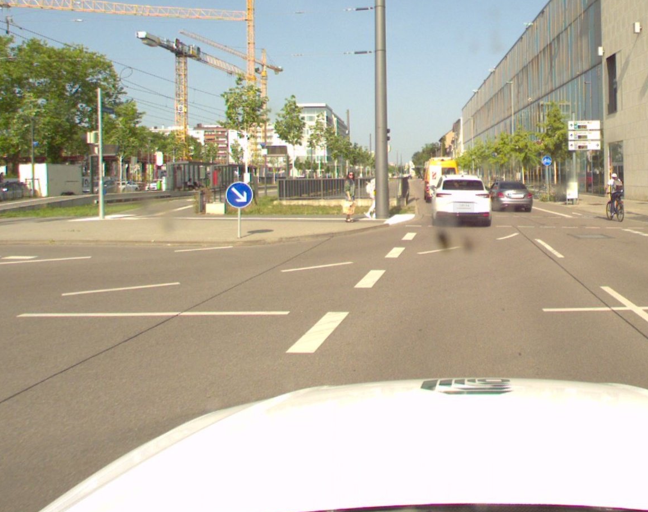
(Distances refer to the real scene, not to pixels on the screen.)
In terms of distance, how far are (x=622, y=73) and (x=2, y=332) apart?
105 ft

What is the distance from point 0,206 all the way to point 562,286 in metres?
30.9

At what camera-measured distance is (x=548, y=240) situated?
1287 centimetres

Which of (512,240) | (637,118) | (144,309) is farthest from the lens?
(637,118)

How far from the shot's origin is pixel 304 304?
724 centimetres

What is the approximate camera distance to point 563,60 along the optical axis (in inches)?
1607

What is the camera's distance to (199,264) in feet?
35.8

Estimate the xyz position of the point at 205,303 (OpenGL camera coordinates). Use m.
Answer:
(-1.38, -0.54, -7.69)

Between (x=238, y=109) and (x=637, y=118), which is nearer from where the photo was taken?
(x=238, y=109)

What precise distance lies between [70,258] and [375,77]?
35.5 ft

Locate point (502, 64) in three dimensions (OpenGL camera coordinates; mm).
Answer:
(24603, 25999, -69820)

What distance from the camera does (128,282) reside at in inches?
368

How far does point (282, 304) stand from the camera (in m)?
7.35

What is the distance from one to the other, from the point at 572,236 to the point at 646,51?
18.7m

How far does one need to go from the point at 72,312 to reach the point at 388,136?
13.4 meters

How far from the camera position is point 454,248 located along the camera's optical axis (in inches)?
472

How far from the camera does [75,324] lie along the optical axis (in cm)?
694

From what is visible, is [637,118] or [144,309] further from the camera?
[637,118]

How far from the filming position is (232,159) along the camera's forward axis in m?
77.2

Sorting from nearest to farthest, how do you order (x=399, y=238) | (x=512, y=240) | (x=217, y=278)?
(x=217, y=278) → (x=512, y=240) → (x=399, y=238)

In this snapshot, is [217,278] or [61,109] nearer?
[217,278]

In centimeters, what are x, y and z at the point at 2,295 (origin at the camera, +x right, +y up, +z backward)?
(-413, -43, -881)

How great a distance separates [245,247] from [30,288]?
4.76 metres
